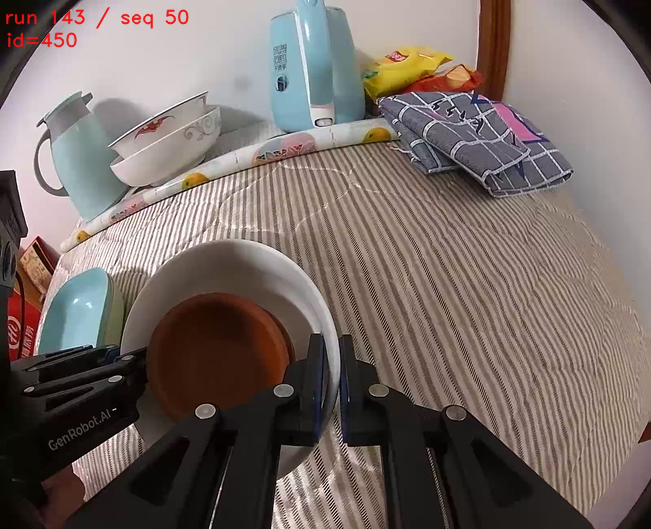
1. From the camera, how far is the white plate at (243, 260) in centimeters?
12.9 cm
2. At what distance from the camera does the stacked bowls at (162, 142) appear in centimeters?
22.2 cm
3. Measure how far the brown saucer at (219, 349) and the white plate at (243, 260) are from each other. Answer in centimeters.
4.9 cm
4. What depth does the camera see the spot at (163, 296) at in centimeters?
12.4 cm
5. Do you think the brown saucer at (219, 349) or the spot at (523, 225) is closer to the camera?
The brown saucer at (219, 349)
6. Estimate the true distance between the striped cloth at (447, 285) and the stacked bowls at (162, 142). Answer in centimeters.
34.4 cm
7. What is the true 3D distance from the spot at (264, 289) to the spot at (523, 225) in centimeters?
26.1 cm
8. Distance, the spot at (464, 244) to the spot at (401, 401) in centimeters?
17.3 cm
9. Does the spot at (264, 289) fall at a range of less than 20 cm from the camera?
Yes
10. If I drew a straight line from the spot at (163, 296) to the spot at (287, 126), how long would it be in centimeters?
31.1 cm
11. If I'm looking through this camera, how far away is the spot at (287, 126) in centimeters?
32.2 cm
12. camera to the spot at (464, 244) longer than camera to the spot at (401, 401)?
Yes
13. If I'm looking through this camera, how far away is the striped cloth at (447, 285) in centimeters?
17.9 cm
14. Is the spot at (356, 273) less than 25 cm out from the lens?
Yes
